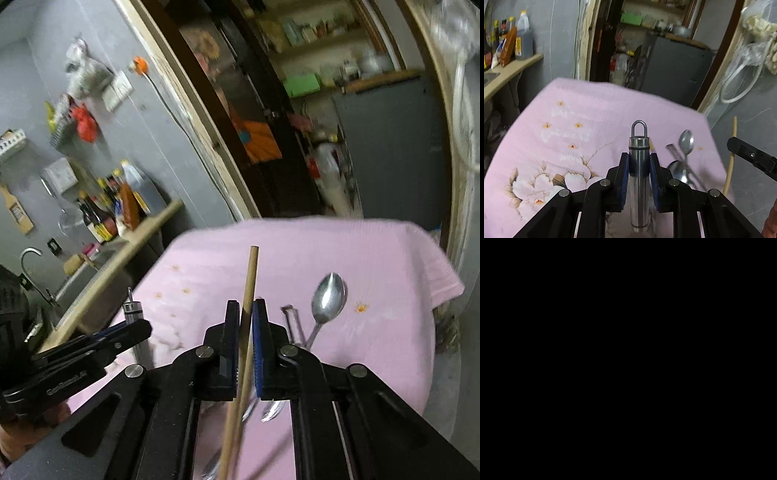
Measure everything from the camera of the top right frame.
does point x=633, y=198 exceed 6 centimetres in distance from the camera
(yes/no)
yes
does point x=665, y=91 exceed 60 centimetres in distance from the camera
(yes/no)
yes
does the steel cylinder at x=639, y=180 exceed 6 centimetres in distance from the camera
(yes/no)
yes
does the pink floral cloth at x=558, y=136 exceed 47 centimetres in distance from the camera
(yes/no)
no
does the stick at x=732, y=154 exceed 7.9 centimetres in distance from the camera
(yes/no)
yes
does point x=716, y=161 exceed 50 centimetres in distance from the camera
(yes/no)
no
